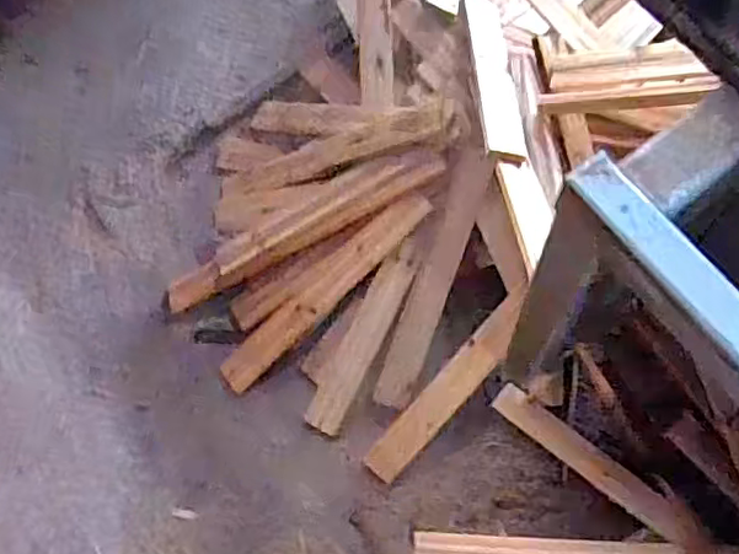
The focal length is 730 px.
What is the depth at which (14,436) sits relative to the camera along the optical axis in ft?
4.49

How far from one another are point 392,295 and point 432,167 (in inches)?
9.26

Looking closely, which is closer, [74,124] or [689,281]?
[689,281]

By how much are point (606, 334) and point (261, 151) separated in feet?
2.41

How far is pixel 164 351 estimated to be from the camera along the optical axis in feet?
4.52

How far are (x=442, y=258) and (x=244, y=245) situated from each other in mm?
365

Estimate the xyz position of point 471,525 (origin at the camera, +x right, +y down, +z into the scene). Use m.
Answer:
(0.176, 0.427, 1.249)

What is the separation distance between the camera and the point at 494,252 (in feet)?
4.10

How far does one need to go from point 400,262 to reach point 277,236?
0.751 ft

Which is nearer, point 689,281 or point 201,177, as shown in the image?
point 689,281

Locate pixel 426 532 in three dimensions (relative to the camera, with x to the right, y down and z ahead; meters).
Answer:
(0.097, 0.437, 1.247)

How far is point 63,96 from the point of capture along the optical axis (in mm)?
1613

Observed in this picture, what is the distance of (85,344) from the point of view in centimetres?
141.2

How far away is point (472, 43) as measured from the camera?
4.174 ft

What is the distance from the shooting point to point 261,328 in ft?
4.41

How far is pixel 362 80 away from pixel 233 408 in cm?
64.7

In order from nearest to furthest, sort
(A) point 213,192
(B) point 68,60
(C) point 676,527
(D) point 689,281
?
(D) point 689,281 → (C) point 676,527 → (A) point 213,192 → (B) point 68,60

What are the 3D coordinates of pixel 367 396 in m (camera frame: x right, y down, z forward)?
(-0.003, 0.211, 1.301)

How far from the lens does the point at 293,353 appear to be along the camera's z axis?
1331 mm

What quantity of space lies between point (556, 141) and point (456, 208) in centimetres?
20.1

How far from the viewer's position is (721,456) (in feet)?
3.67

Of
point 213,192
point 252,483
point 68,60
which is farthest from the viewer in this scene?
point 68,60

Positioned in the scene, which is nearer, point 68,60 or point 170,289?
point 170,289
